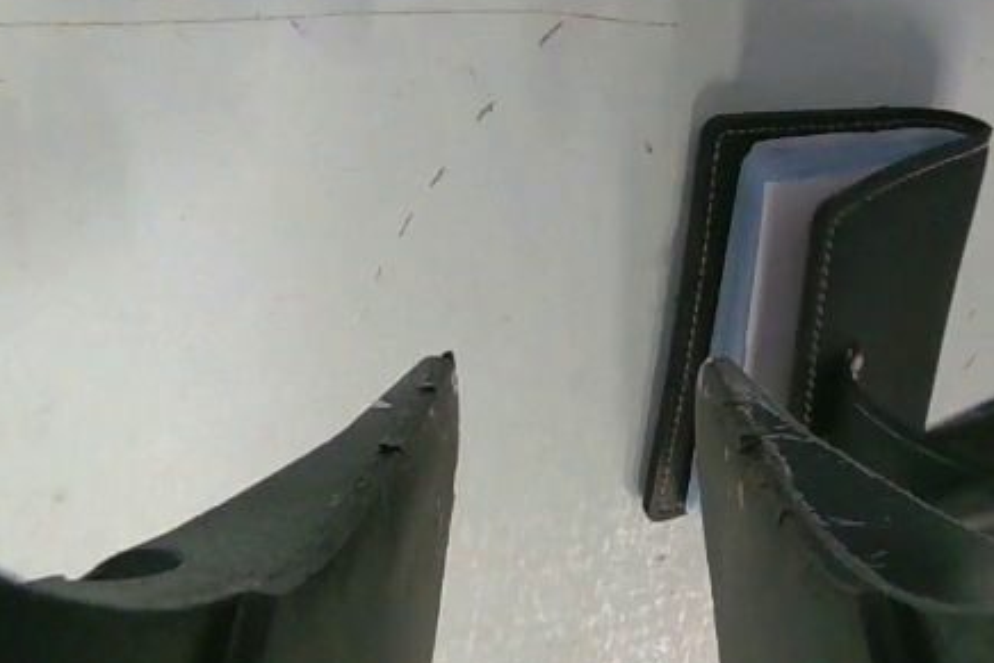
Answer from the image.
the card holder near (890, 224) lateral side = Right.
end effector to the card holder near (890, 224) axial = 2.7 in.
